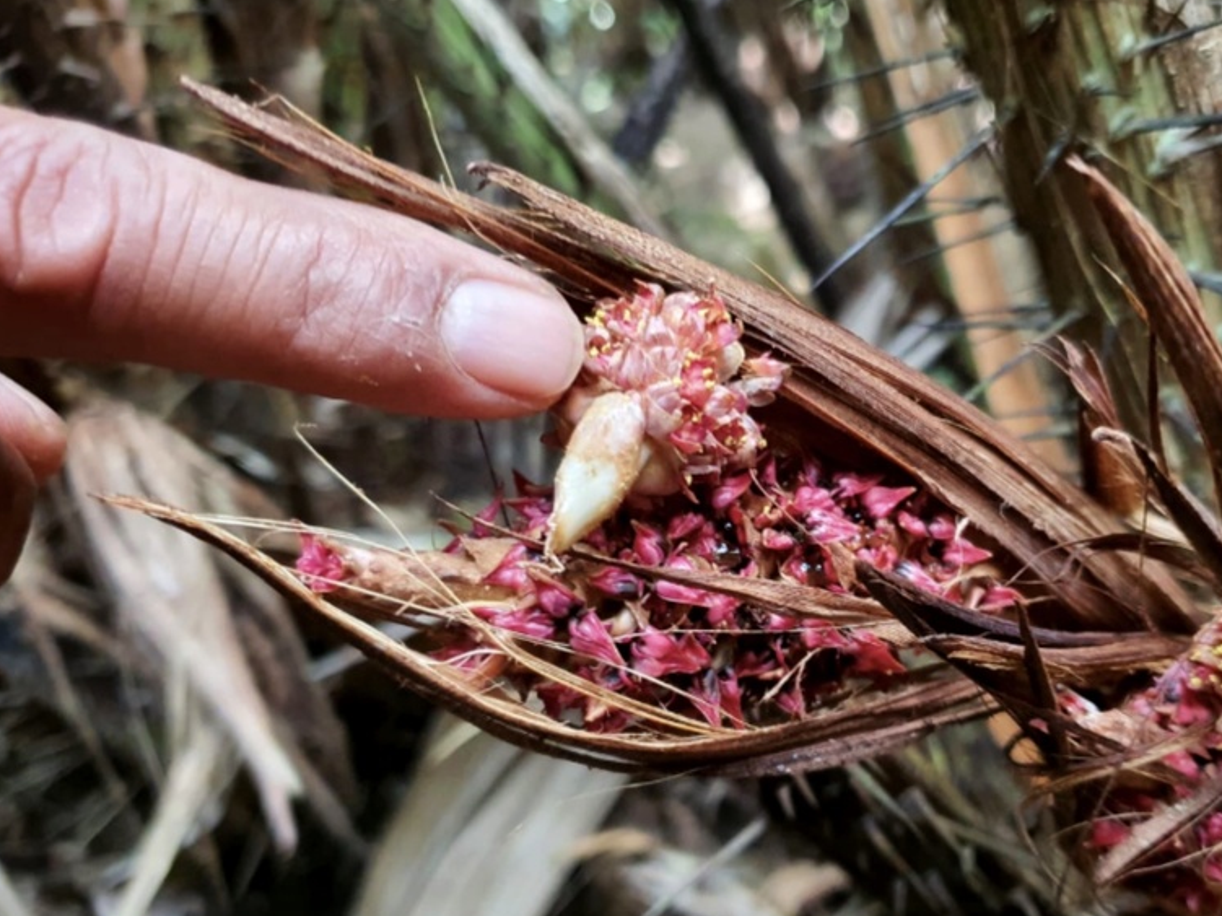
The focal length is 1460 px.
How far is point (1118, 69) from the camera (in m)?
0.164
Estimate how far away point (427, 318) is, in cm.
14.9
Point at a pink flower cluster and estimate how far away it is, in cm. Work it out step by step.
Pixel: (693, 539)
Edge pixels: (303, 578), (957, 524)
Size in the image = √((957 − 303)² + (578 − 524)²) = 656 px
Actual size ≈ 6.4 cm
Depth = focal length × actual size ÷ size in the image = 1460 × 6.4 ÷ 656 = 14.2 cm
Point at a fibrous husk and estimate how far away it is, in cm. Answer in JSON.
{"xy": [1016, 654], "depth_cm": 13.8}
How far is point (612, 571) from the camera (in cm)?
14.1
